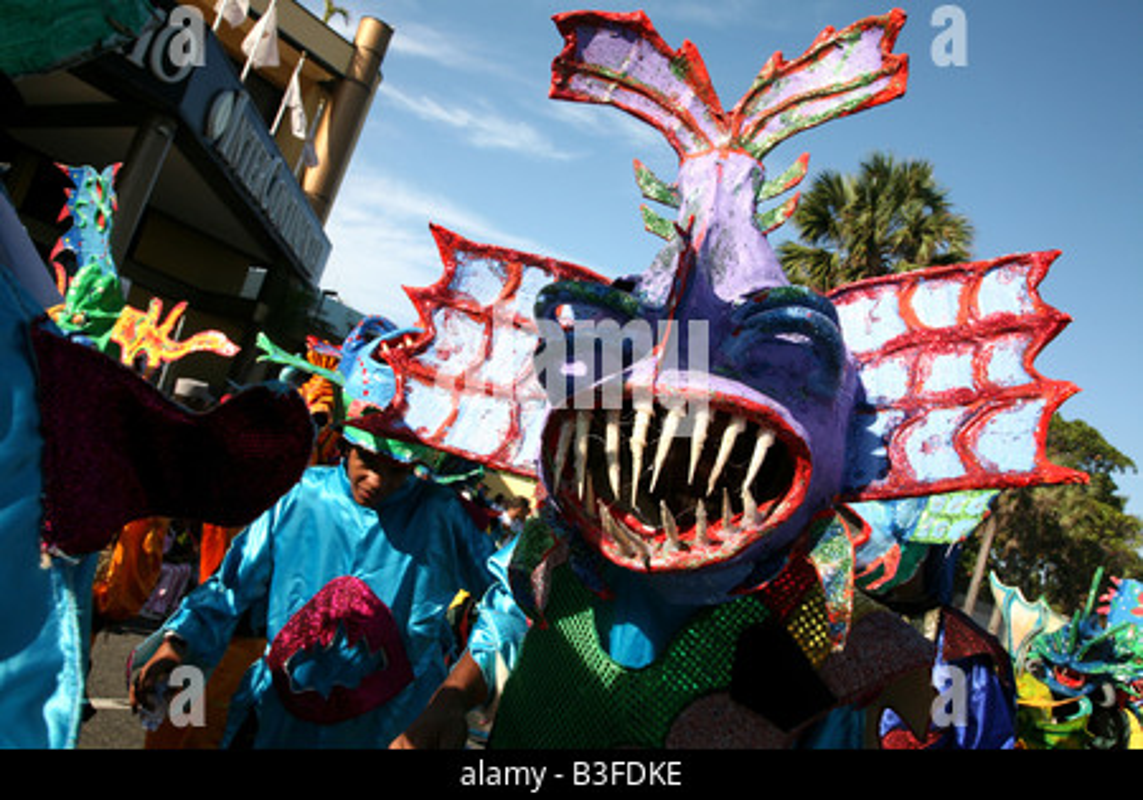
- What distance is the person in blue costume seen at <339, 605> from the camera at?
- 2.46 m.
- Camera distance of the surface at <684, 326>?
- 1.68 m.
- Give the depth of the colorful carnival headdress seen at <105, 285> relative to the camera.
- 3.00 m.
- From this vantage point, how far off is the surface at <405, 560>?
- 2.59 m.
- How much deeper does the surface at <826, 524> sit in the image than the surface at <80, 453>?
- 0.31 m.
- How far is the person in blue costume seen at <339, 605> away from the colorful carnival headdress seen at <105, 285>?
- 1.27 m.
